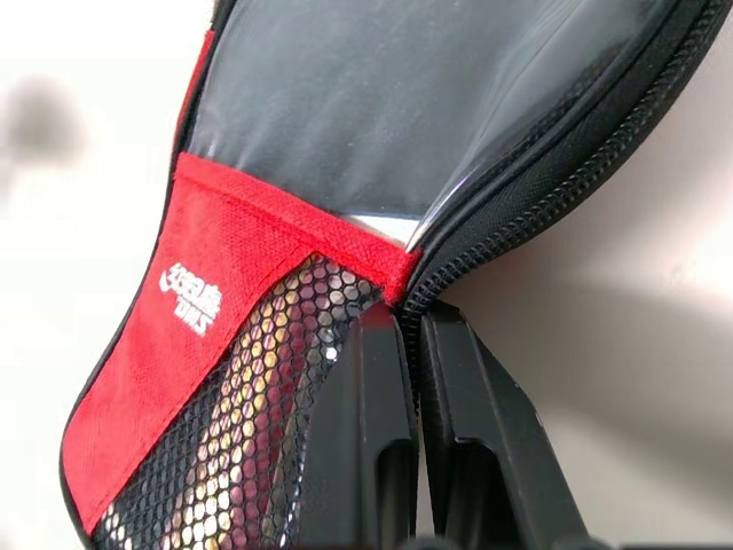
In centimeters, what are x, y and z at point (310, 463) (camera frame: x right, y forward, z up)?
(-0.7, 6.0, -2.5)

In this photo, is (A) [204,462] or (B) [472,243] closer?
(B) [472,243]

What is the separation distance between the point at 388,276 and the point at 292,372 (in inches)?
1.41

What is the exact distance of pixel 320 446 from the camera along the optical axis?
0.062 m

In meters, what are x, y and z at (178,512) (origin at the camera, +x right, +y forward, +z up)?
(-0.051, 0.124, -0.066)

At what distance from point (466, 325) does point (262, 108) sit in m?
0.109

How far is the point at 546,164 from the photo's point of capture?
0.076 meters

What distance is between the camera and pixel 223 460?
0.387 ft

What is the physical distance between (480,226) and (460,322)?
18 mm

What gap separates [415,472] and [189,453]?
0.090 metres

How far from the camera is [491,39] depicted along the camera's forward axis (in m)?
0.105

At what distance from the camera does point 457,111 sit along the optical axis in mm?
106

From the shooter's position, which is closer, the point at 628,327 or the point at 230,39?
the point at 628,327

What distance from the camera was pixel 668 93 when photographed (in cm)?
7.5

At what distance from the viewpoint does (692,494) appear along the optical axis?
0.090 meters

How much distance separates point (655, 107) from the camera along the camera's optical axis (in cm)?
7.5

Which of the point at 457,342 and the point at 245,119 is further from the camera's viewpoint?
the point at 245,119
